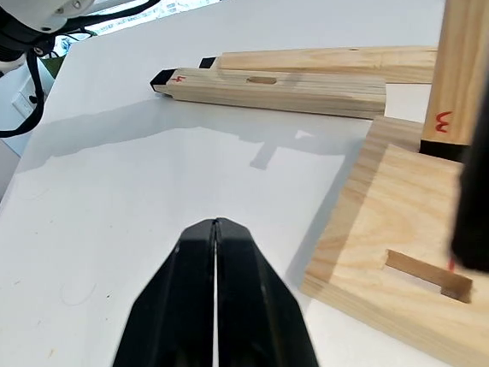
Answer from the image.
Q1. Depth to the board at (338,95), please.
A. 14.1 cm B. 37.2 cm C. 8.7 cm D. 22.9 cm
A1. D.

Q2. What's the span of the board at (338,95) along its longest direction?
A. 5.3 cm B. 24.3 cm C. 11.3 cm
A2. B.

